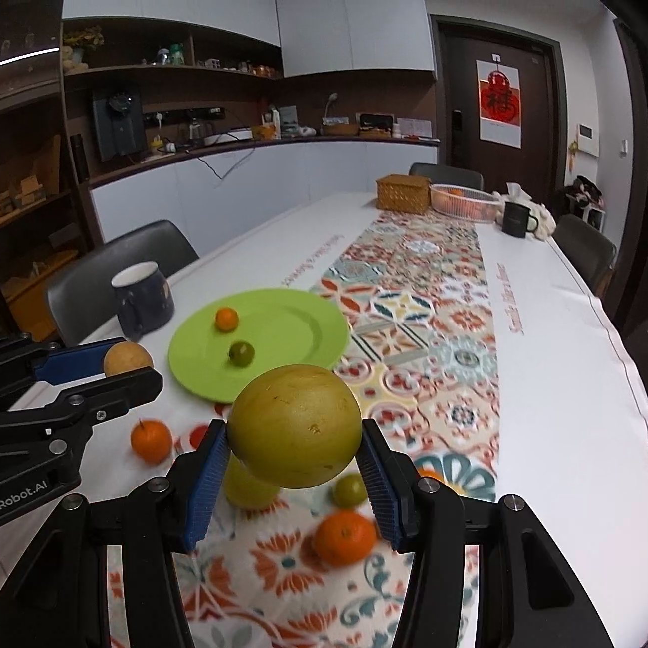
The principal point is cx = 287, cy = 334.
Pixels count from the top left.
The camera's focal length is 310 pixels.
Q: The camera defines the axes x right, y down, z forward. What's the position of the dark mug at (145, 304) relative to it in inches?
A: (-8.3, -2.2, 15.8)
